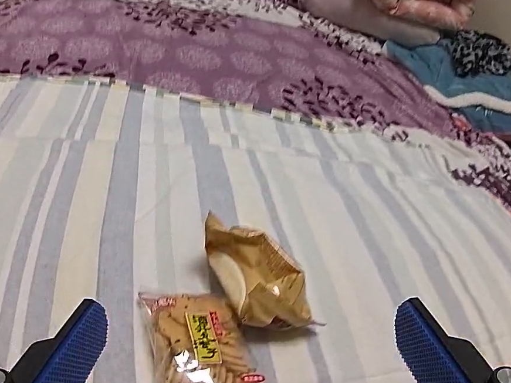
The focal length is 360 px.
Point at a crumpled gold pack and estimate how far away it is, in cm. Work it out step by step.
Position in the image: (258, 275)
Opposite edges: (222, 289), (288, 254)
Apparent size = √((288 - 222)² + (289 - 254)²) = 75 px
Actual size ≈ 4.9 cm
Depth = focal length × actual size / apparent size = 360 × 4.9 / 75 = 23.5 cm
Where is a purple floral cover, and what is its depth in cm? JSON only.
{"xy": [135, 35], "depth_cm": 68.4}
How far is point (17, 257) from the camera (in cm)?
23.2
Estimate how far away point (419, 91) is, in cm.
97.9
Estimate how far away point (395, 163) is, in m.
0.623
